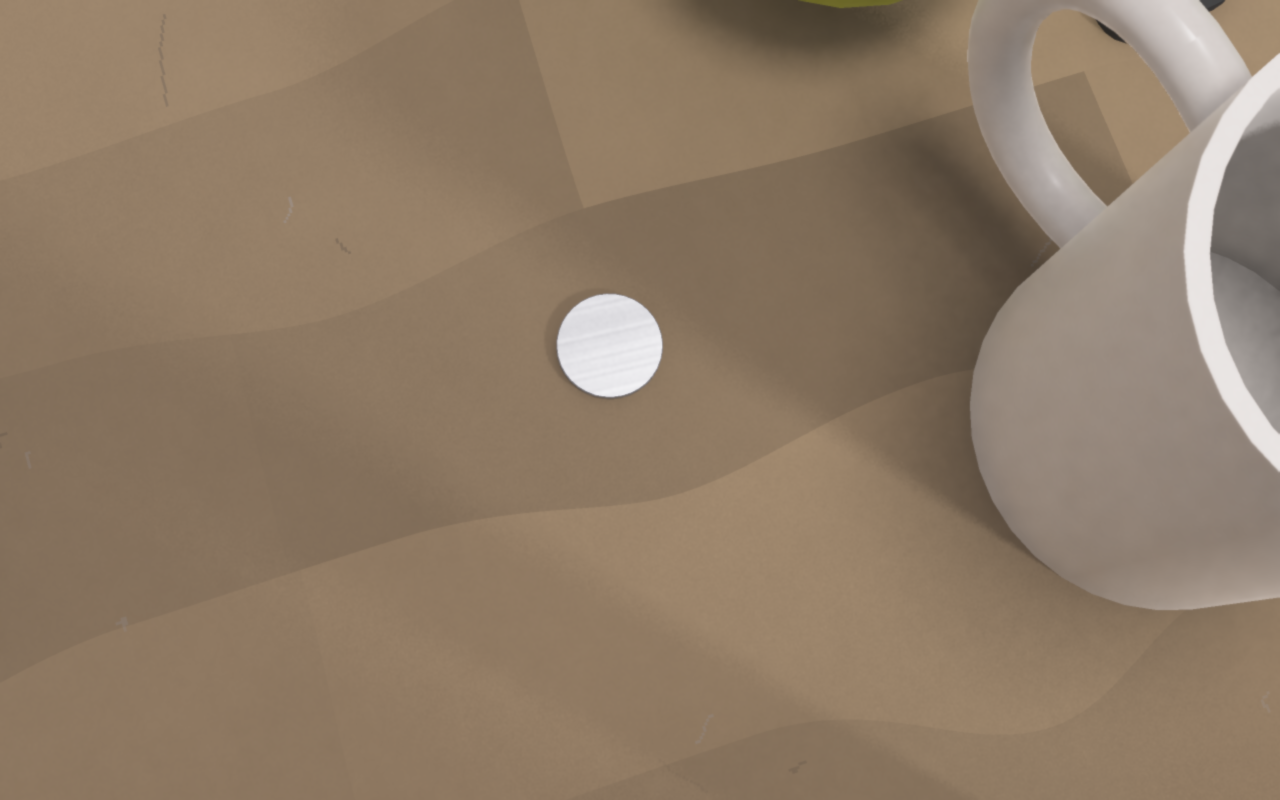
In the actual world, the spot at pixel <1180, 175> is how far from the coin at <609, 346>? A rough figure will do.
0.11 metres

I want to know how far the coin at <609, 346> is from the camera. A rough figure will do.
0.29 metres

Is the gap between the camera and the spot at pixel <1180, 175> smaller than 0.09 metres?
No

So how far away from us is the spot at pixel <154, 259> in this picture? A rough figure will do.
0.29 metres

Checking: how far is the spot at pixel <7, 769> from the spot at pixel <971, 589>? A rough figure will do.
0.16 metres

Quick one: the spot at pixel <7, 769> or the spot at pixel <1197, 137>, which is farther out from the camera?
The spot at pixel <7, 769>

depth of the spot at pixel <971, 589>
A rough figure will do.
0.29 metres

